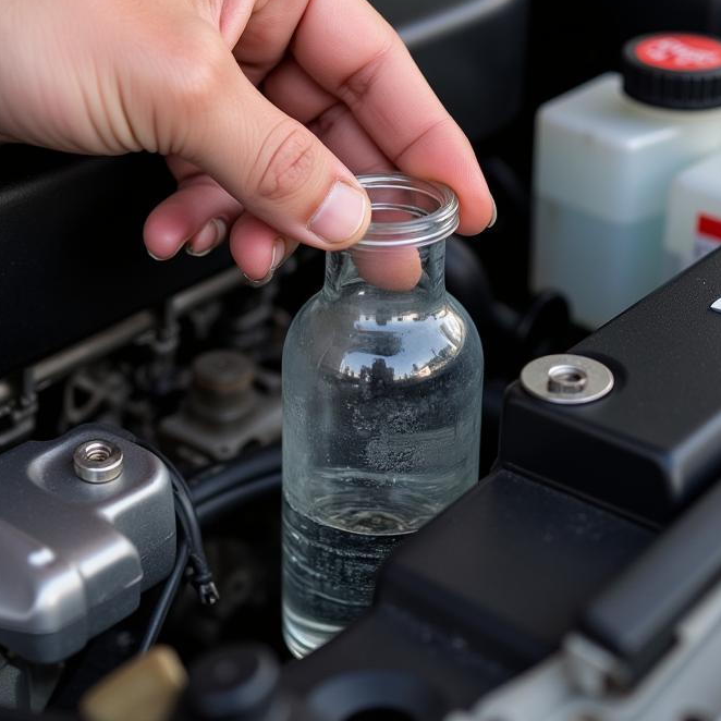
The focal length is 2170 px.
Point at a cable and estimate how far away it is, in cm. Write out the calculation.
Pixel: (183, 550)
Edges: (153, 644), (166, 454)
Span in pixels = sqrt((166 - 153)^2 + (644 - 454)^2) = 190 px
True span ≈ 5.7 cm
Depth = focal length * true span / span in pixels = 2170 * 5.7 / 190 = 65.1 cm
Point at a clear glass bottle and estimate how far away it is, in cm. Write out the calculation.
Pixel: (373, 408)
Edges: (306, 654), (423, 181)
Span in pixels = sqrt((423 - 306)^2 + (654 - 181)^2) = 487 px
True span ≈ 15.3 cm
Depth = focal length * true span / span in pixels = 2170 * 15.3 / 487 = 68.2 cm
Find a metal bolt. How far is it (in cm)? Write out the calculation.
Pixel: (567, 379)
Edges: (522, 377), (612, 381)
Span in pixels = sqrt((612 - 522)^2 + (381 - 377)^2) = 90 px
True span ≈ 2.6 cm
Depth = focal length * true span / span in pixels = 2170 * 2.6 / 90 = 62.7 cm
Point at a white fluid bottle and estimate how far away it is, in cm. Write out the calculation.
Pixel: (627, 166)
Edges: (560, 291), (696, 36)
Span in pixels = sqrt((696 - 560)^2 + (291 - 36)^2) = 289 px
True span ≈ 10.8 cm
Depth = focal length * true span / span in pixels = 2170 * 10.8 / 289 = 81.1 cm
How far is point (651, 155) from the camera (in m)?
0.80
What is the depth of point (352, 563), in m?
0.68
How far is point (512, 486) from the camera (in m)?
0.60
